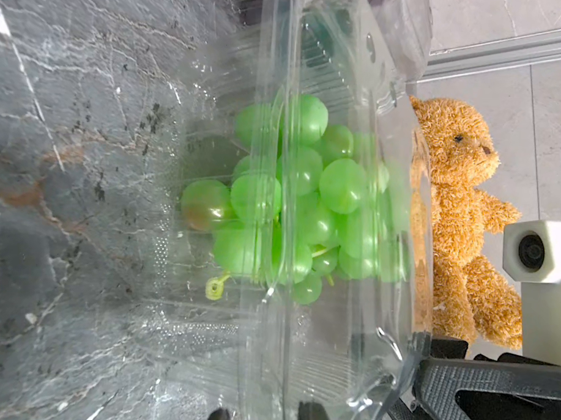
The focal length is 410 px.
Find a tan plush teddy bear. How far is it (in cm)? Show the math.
Location: (469, 216)
Edges: (460, 101), (483, 335)
Size in pixels = √((483 − 460)² + (335 − 101)²) = 235 px
Real size ≈ 27.2 cm
Distance = focal length × real size / size in pixels = 410 × 27.2 / 235 = 47.5 cm
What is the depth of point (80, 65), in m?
0.118
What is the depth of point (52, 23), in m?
0.110
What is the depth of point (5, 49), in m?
0.099
